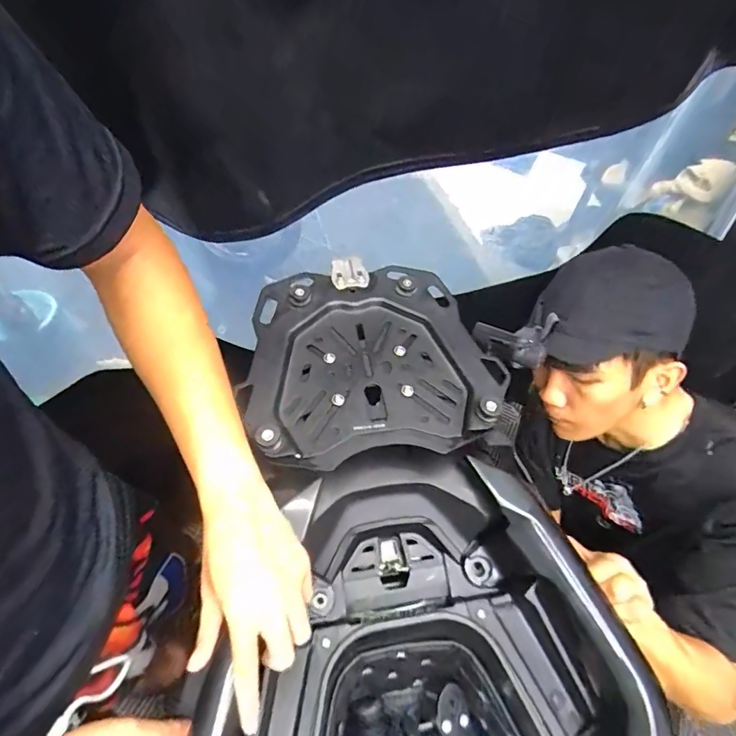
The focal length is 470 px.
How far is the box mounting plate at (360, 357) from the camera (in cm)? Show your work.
Opposite edges: (243, 385), (508, 385)
True size ≈ 29.9 cm
Size in the image = 508 − 243 = 265 px
Depth = focal length × true size / size in the image = 470 × 29.9 / 265 = 53.0 cm
